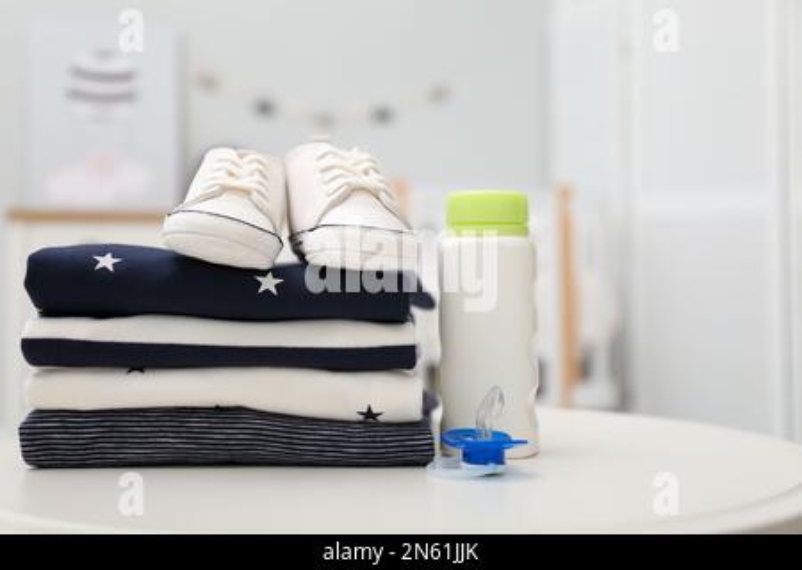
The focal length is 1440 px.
Tell me the distance from the viewpoint to the black folded garment @ (x=216, y=440). Answer: 73.9cm.
Between the folded striped baby clothing @ (x=220, y=362) and the folded white baby garment @ (x=234, y=390), how far is it? Answer: 1.6cm.
Quick check: how far is the pair of white baby sneakers @ (x=296, y=200) from the spot at (x=489, y=396)? Answer: 15.0cm.
How far from the camera would you say the folded striped baby clothing @ (x=220, y=362) is? Answer: 73.9cm.
